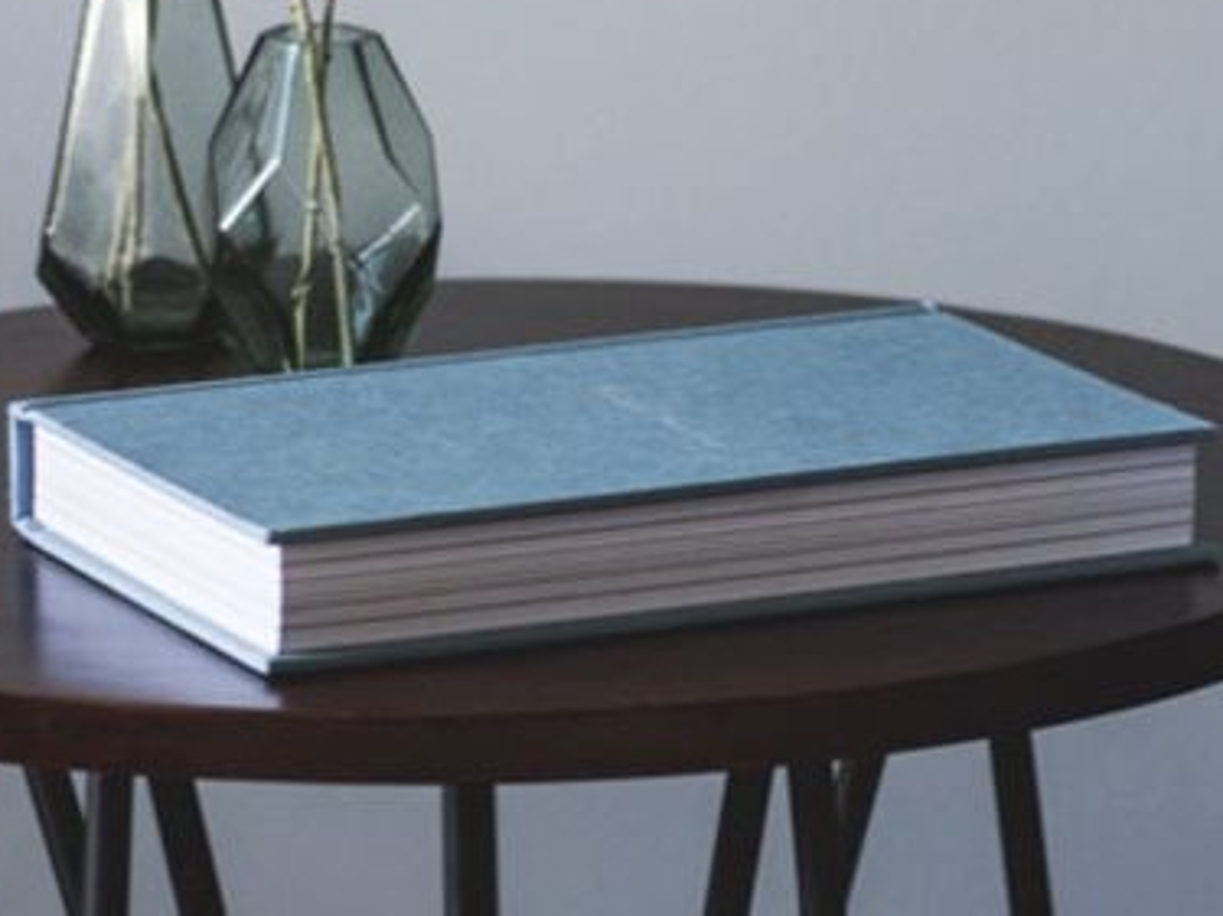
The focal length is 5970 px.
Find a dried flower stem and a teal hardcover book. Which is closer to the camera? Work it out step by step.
Dried flower stem: pixel (311, 47), depth ≈ 156.3 cm
Teal hardcover book: pixel (601, 487), depth ≈ 136.1 cm
Compare the depths: 136.1 < 156.3
Answer: teal hardcover book
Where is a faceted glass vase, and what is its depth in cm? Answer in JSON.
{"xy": [138, 145], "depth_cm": 158.5}
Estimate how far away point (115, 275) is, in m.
1.60
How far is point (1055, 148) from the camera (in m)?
1.97
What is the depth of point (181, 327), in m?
1.61
